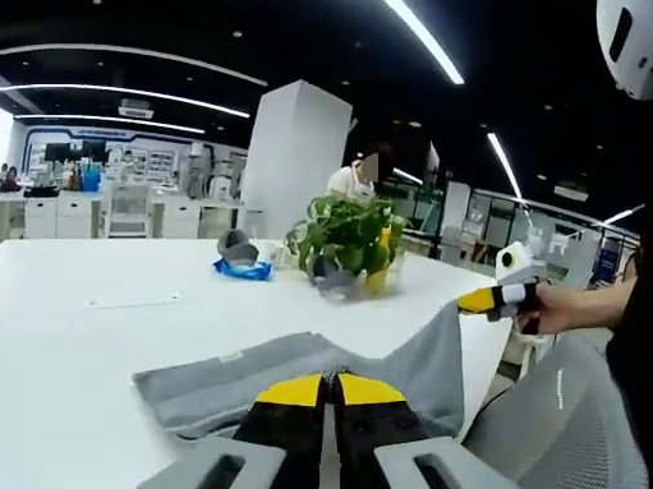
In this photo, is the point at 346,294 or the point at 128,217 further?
the point at 128,217

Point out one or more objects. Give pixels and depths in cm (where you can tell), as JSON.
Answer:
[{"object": "potted plant", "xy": [350, 235], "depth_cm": 80.5}, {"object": "paper sheet", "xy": [133, 301], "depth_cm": 46.6}, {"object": "grey mesh chair", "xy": [568, 427]}, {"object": "white table", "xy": [56, 324]}, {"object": "grey towel", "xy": [261, 369]}]

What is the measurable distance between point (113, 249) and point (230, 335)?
2.120 feet

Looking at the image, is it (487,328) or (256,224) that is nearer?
(487,328)

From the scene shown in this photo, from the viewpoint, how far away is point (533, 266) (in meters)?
0.300

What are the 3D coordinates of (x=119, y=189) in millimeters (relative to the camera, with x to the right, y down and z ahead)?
(-2067, -556, 2065)

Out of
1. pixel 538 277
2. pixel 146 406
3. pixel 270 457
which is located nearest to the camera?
pixel 270 457

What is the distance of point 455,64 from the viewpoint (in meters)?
1.841

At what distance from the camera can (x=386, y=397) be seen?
0.081 metres

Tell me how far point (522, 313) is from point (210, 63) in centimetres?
422.1

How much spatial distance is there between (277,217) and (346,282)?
2.780 metres

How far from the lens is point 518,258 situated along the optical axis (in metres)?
0.322

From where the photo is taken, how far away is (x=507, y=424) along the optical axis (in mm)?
239

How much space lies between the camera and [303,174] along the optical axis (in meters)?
3.510

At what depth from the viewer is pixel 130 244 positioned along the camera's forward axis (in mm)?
824

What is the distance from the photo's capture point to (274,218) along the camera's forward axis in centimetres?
338.0

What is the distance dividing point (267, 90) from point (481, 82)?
309.1 cm

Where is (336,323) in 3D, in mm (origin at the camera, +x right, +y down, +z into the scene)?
(22, 180, 597)
